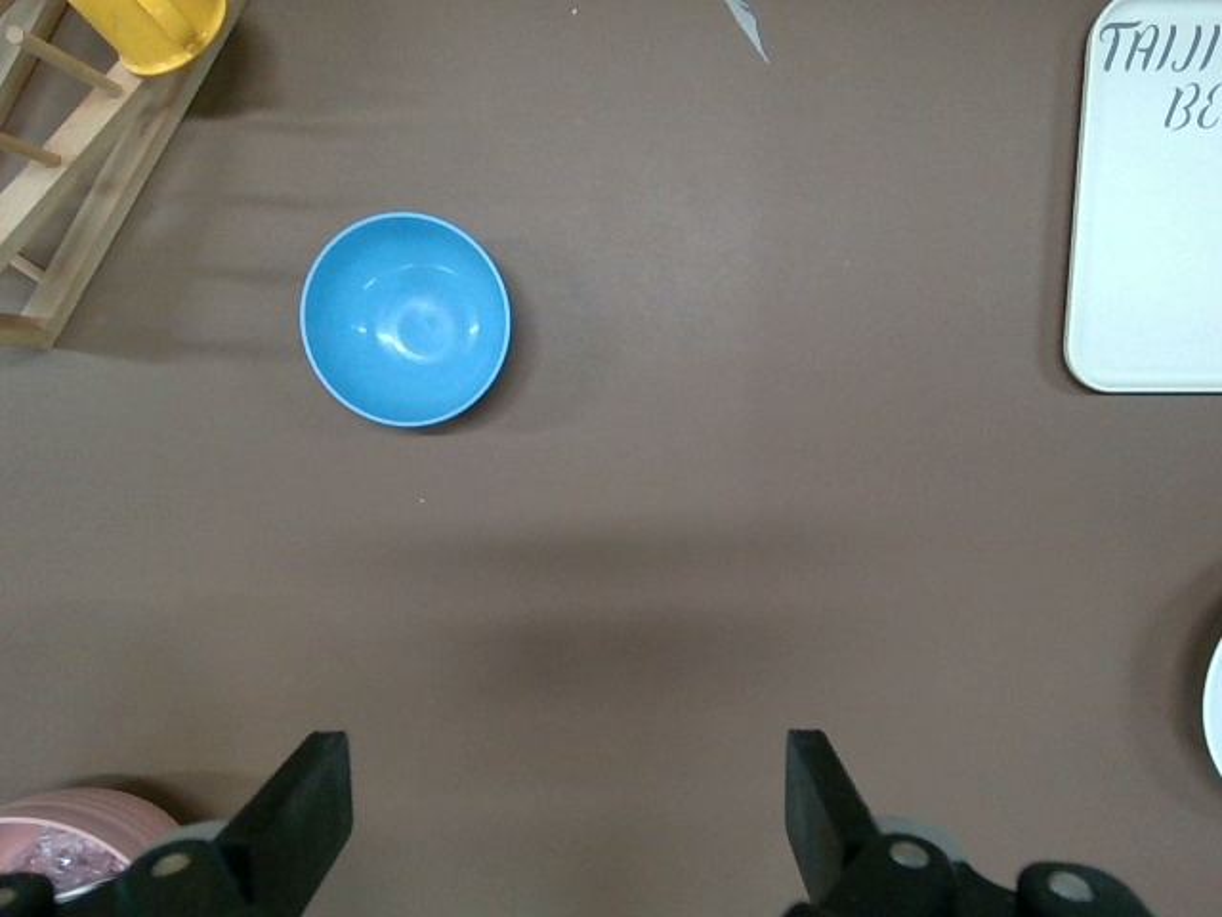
the blue bowl span across	5 inches.
